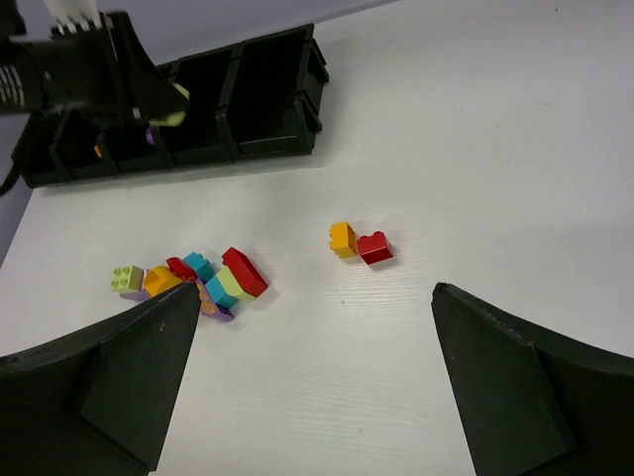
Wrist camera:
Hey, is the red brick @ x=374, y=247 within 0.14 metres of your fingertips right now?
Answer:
No
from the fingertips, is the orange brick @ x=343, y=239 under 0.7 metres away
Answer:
Yes
